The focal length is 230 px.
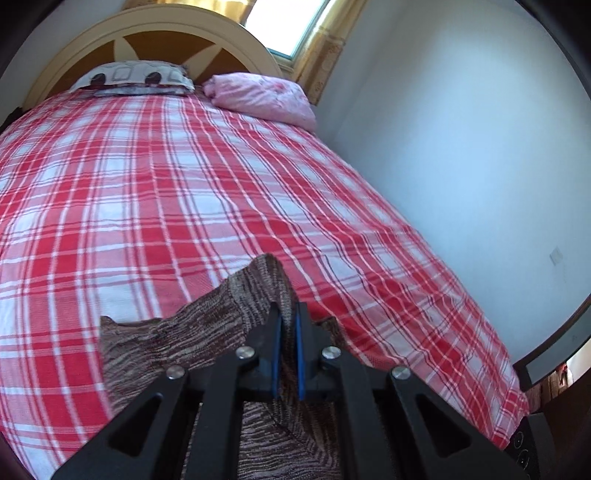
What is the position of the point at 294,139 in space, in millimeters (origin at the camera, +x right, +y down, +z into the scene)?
(25, -457, 839)

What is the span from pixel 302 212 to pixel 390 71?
1887mm

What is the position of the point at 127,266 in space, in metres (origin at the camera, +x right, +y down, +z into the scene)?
(-0.184, 0.017, 0.211)

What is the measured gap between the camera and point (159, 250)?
0.815 feet

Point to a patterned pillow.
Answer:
[136, 75]

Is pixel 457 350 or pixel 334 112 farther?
pixel 334 112

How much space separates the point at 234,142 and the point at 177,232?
16.09 inches

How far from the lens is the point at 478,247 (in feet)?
3.456

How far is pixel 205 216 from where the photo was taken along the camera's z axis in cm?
32.8

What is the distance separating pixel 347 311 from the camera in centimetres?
31.2

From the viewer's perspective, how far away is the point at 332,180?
66.1cm

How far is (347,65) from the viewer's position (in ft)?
4.386

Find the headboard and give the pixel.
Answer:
(166, 33)

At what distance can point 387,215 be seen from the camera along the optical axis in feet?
2.163

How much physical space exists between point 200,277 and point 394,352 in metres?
0.288

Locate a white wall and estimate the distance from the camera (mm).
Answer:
(461,147), 1053 mm

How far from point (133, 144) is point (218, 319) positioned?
1.626ft

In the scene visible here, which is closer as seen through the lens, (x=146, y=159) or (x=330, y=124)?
(x=146, y=159)

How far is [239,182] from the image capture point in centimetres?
43.3

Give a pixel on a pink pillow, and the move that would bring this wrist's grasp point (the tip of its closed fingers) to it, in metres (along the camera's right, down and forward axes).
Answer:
(262, 94), offset (-0.127, -0.792, 0.763)

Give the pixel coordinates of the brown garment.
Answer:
[207, 332]

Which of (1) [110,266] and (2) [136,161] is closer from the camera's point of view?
(1) [110,266]
